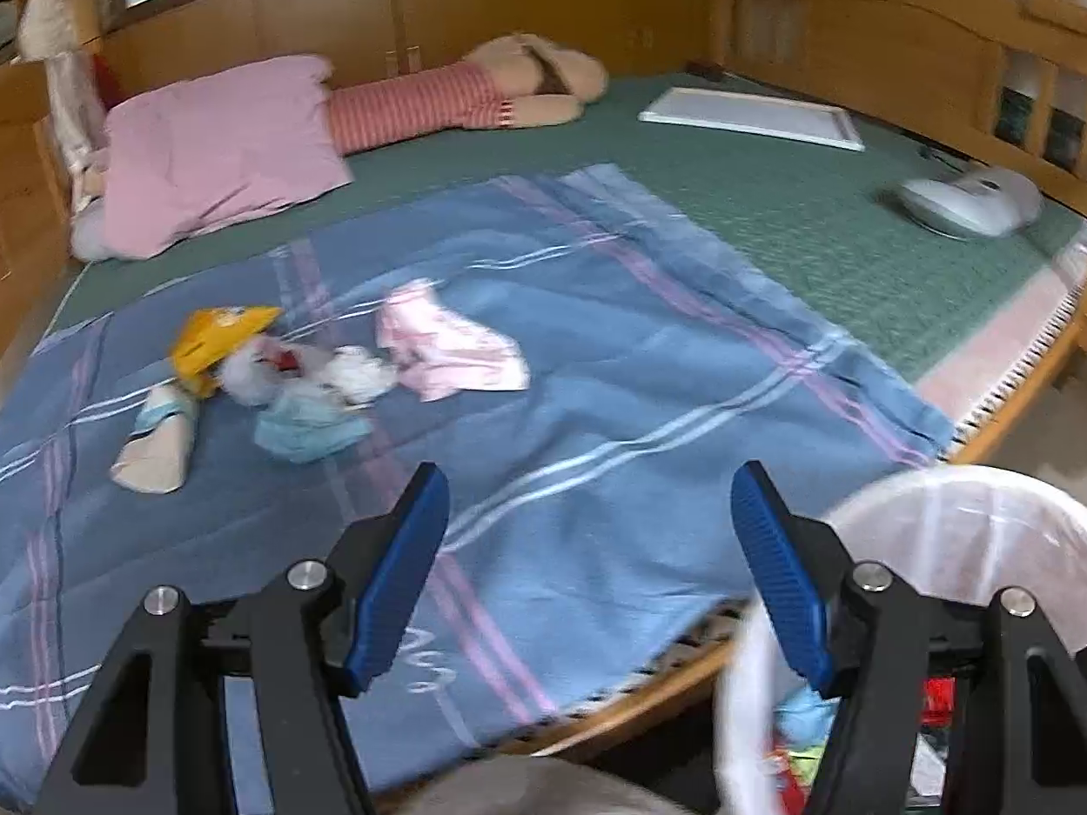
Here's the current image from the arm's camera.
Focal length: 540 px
If a ripple spread out evenly in all directions from the camera, which object would it pass first, the paper cup or the striped doll? the paper cup
Making a collage where they overlap and the real depth order is kept, which of the yellow wrapper located at <218, 339> or the striped doll goes in front? the yellow wrapper
For someone facing the camera, would it be right to tell them the paper cup is on their right compared to the striped doll? yes
To keep the paper cup in the shot while discarding one half, right or left, which half goes? right
Which way, right or left in the image, would the pink wrapper located at <449, 352> be shoved if the yellow wrapper located at <218, 339> were pushed straight into it? right
